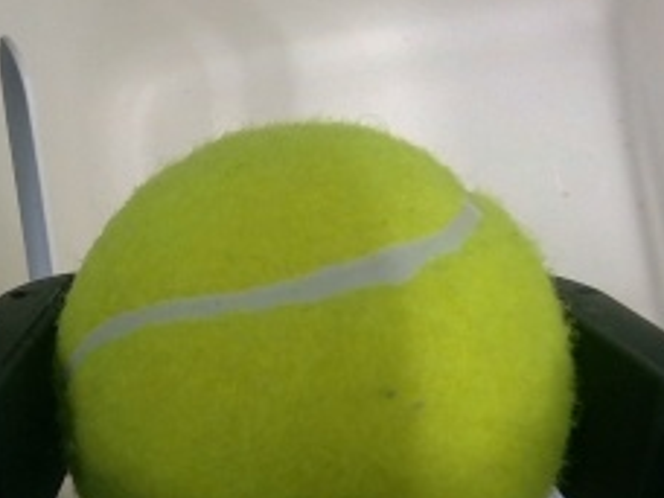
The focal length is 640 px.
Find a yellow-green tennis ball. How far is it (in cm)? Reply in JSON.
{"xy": [313, 342], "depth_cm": 6.6}
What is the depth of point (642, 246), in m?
0.27
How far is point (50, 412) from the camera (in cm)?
8.8
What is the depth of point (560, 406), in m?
0.08
